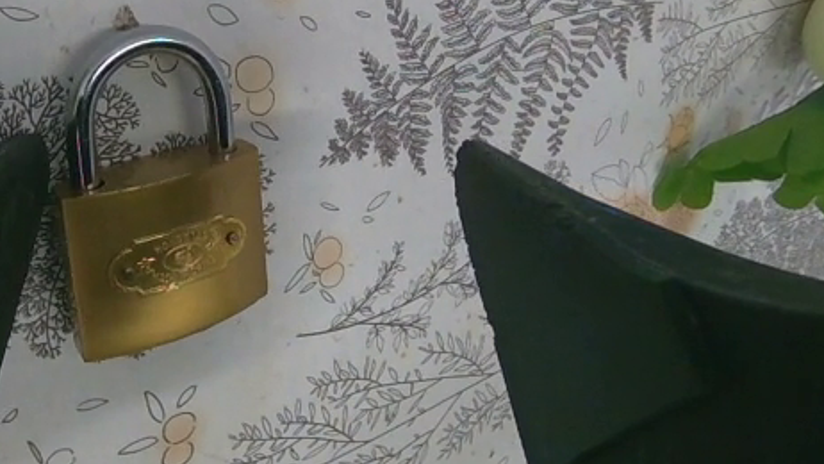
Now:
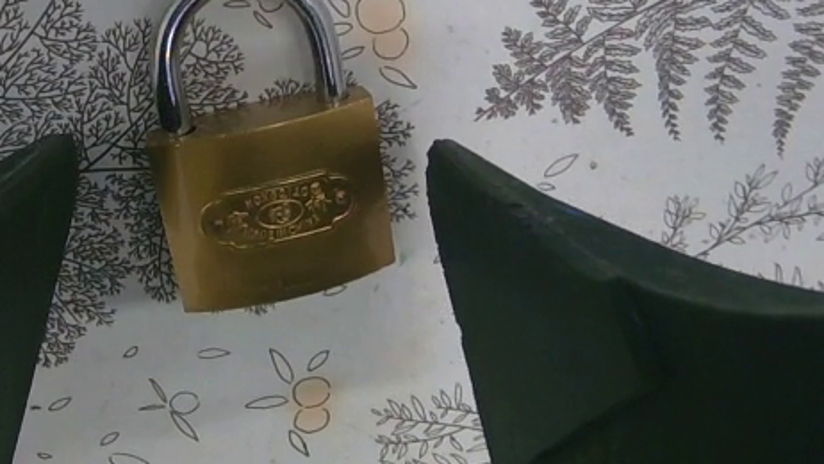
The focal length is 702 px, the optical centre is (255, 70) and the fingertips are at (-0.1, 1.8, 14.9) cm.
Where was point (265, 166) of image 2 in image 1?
[173, 214]
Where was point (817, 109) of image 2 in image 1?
[533, 150]
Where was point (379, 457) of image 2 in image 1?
out of view
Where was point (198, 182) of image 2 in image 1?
[111, 233]
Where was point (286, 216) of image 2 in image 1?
[188, 259]
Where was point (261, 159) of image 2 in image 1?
[170, 208]
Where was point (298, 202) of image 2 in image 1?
[199, 245]
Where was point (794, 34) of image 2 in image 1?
[521, 95]
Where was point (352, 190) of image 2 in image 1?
[242, 231]
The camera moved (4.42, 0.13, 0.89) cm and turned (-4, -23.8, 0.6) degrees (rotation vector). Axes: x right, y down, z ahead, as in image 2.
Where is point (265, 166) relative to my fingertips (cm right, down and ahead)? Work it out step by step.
Same point in image 1: (173, 214)
Lens distortion: small
Corrected for the turn = (173, 214) rotated by (4, 23.8, -0.6) degrees = (472, 167)
Disparity in x = 472 - 265 = 207 px
Pixels from centre = 472 - 255 = 217 px
Depth = (focal length · move right - pixels from centre · move ahead) / disparity = (702 · 4.42 - 217 · 0.89) / 207 = (3102.84 - 193.13) / 207 = 2909.71 / 207 = 14.1 cm
Right of the camera = (x - centre x) · depth / focal length = (265 - 255) · 14.1 / 702 = 0.2 cm
Down from the camera = (y - centre y) · depth / focal length = (166 - 70) · 14.1 / 702 = 1.9 cm
From the fingertips = (right, down, depth) - fingertips = (0.2, 1.9, 14.1) - (-0.1, 1.8, 14.9) = (0.3, 0.1, -0.8) cm
Would the fingertips close on that exact spot? yes
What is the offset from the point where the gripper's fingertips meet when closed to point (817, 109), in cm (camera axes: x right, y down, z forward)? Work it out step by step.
Same point in image 1: (533, 150)
Lens distortion: small
Corrected for the turn = (533, 150) rotated by (4, 23.8, -0.6) degrees = (964, 112)
Disparity in x = 964 - 817 = 147 px
Pixels from centre = 964 - 255 = 709 px
Depth = (focal length · move right - pixels from centre · move ahead) / disparity = (702 · 4.42 - 709 · 0.89) / 147 = (3102.84 - 631.01) / 147 = 2471.83 / 147 = 16.8 cm
Right of the camera ≈ 13.7 cm
Down from the camera ≈ 0.9 cm
From the fingertips = (right, down, depth) - fingertips = (13.7, 0.9, 16.8) - (-0.1, 1.8, 14.9) = (13.8, -0.9, 1.9) cm
Would the fingertips close on that exact spot? no
